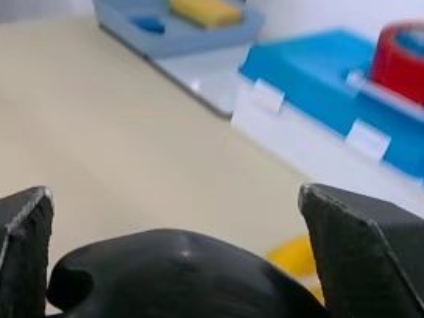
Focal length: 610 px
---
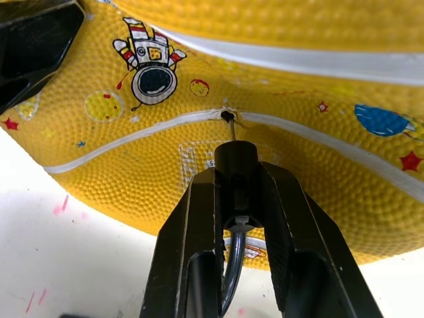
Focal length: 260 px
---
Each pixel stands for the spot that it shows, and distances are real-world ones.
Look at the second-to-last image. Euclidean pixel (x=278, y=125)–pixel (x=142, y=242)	23 in
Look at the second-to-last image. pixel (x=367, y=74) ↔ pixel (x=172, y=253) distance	25 in
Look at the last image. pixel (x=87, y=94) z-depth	4 in
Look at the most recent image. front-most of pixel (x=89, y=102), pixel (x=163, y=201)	pixel (x=89, y=102)
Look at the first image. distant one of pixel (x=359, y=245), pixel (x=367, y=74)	pixel (x=367, y=74)
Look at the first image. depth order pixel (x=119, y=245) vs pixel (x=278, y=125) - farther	pixel (x=278, y=125)
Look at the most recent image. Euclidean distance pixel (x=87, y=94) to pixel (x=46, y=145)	1 in
